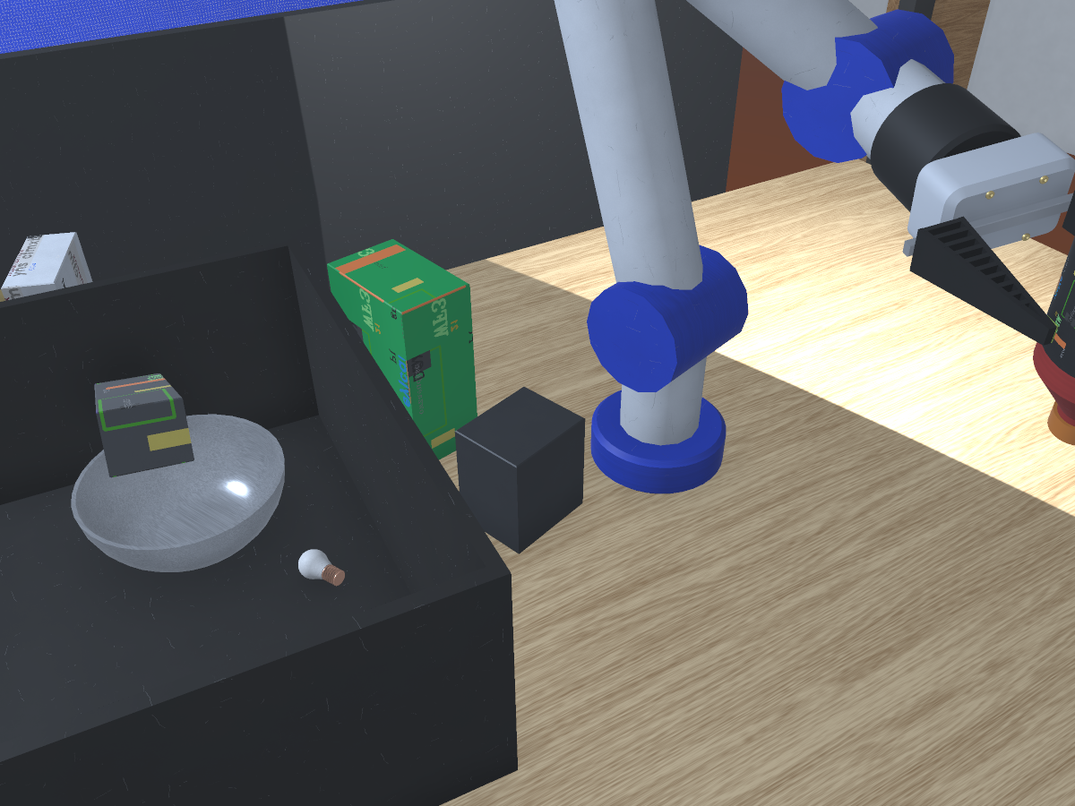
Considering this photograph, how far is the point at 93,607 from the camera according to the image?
26.37 inches

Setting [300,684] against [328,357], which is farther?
[328,357]

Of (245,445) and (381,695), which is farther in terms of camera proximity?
(245,445)

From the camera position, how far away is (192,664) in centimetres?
63.0

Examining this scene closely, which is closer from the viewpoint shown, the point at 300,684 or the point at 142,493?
the point at 300,684

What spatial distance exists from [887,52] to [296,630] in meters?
0.552

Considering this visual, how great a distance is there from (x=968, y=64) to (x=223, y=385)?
2.865 metres

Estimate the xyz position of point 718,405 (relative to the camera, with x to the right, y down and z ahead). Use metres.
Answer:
(0.163, 0.002, 0.858)

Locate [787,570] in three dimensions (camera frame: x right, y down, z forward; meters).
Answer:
(0.183, 0.122, 0.698)

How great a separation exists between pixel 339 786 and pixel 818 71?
53.5 centimetres

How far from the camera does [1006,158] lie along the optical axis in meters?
0.556

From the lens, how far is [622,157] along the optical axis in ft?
2.121

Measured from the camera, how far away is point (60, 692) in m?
0.613

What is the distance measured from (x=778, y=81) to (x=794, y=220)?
3274 mm

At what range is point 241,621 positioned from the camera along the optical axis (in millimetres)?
659

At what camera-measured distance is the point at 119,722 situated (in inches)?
15.95

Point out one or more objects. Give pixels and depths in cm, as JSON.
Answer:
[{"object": "box", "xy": [141, 424], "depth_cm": 55.9}]

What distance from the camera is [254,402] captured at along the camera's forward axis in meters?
0.809
